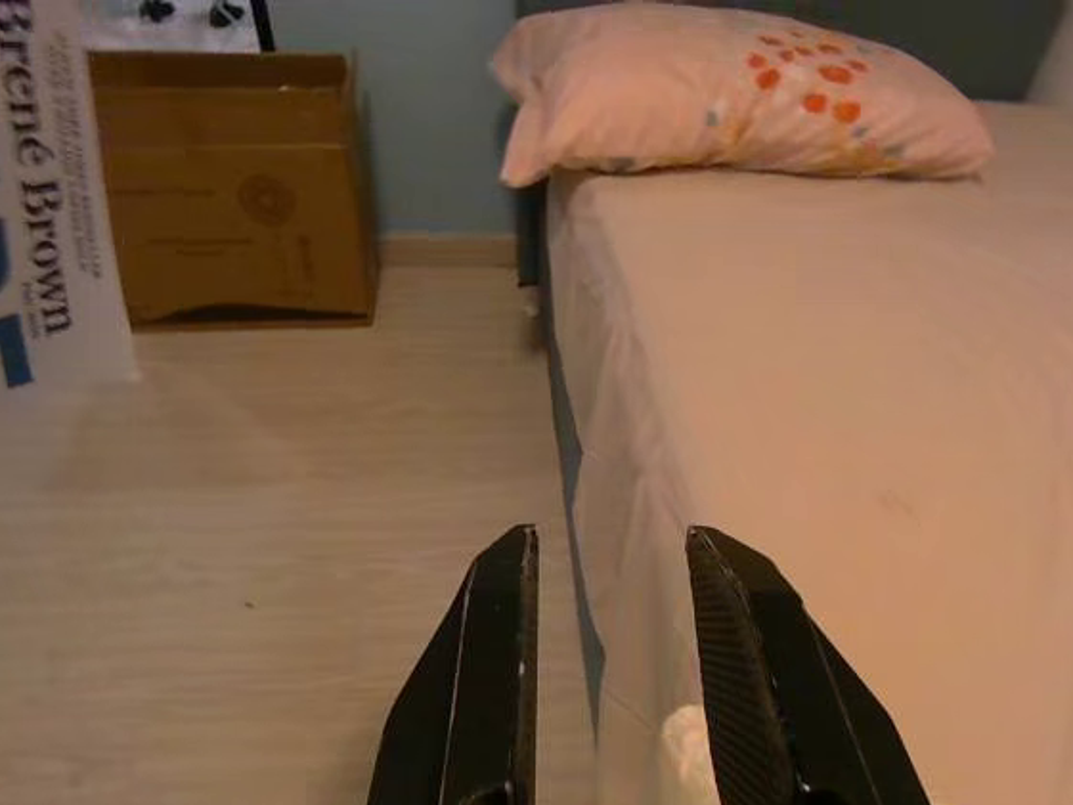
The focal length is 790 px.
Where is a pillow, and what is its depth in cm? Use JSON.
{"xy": [743, 87], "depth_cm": 92.8}
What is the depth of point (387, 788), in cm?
6.8
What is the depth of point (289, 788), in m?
0.816
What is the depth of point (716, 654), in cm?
9.6
